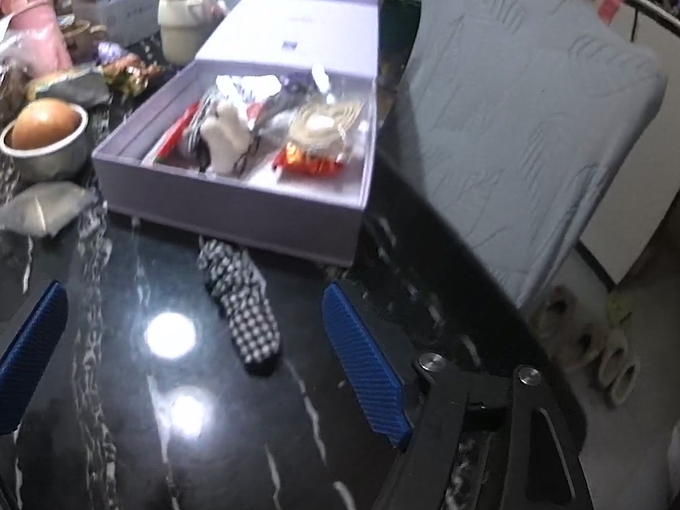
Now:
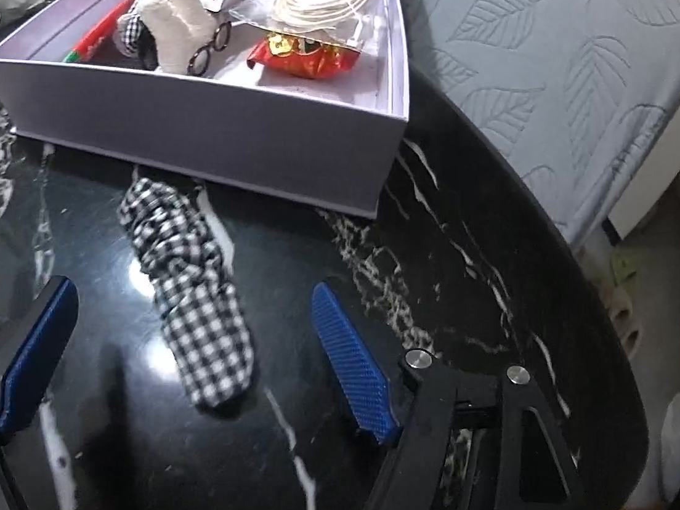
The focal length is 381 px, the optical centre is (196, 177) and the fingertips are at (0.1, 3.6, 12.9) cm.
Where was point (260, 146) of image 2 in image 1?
[279, 224]
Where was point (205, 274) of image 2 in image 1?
[252, 293]
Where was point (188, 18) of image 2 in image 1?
[233, 135]
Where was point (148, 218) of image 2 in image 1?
[219, 263]
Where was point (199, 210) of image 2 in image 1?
[245, 260]
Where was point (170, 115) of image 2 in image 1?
[227, 204]
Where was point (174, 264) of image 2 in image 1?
[236, 287]
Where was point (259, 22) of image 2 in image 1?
[279, 139]
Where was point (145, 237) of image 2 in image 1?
[218, 274]
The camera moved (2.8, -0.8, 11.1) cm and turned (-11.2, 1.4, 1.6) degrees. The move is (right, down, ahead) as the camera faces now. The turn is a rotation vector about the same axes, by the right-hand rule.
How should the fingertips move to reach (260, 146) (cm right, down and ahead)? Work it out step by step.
Match in image 1: (279, 224)
Lens distortion: too large to triangulate
Depth: about 15.7 cm
Right of the camera = (x - centre x) * depth / focal length = (260 - 196) * 15.7 / 381 = 2.6 cm
Down from the camera = (y - centre y) * depth / focal length = (146 - 177) * 15.7 / 381 = -1.3 cm
Offset = (right, down, depth) - fingertips = (2.6, -1.3, 15.7) - (0.1, 3.6, 12.9) = (2.5, -4.9, 2.8) cm
Would closing now pinch that exact spot? no
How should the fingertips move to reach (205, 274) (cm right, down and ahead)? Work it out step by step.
Match in image 1: (252, 293)
Lens distortion: small
With the camera's turn undone = (252, 293) rotated by (11.2, -1.4, -1.6) degrees = (243, 214)
Disparity in y = 214 - 274 = -60 px
Pixels from centre = 214 - 177 = 37 px
Depth = (focal length * move down - pixels from centre * move ahead) / disparity = (381 * (-0.8) - 37 * 11.1) / (-60) = (-304.8 - 410.7) / (-60) = -715.5 / (-60) = 11.9 cm
Right of the camera = (x - centre x) * depth / focal length = (205 - 196) * 11.9 / 381 = 0.3 cm
Down from the camera = (y - centre y) * depth / focal length = (274 - 177) * 11.9 / 381 = 3.0 cm
Offset = (right, down, depth) - fingertips = (0.3, 3.0, 11.9) - (0.1, 3.6, 12.9) = (0.2, -0.6, -1.0) cm
Would closing now pinch that exact spot? yes
